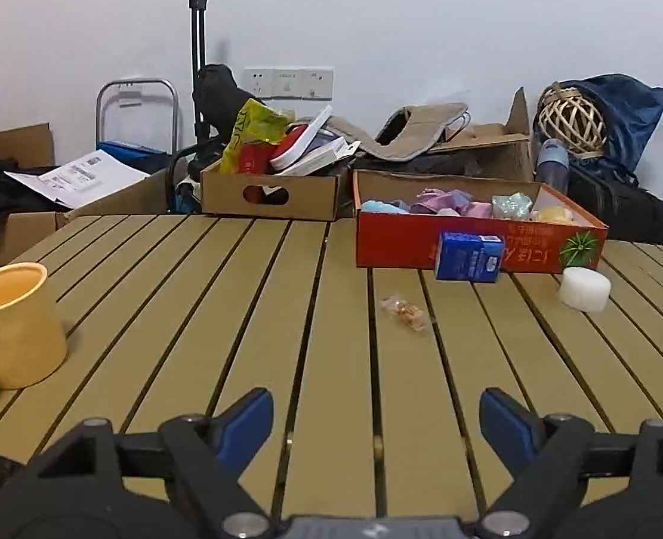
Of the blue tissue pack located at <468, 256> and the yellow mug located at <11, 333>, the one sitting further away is the blue tissue pack.
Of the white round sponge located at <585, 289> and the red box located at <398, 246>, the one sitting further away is the red box.
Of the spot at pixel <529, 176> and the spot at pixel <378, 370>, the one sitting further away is the spot at pixel <529, 176>.
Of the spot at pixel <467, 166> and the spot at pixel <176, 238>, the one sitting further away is the spot at pixel <467, 166>.
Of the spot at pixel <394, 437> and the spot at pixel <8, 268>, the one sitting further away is the spot at pixel <8, 268>.
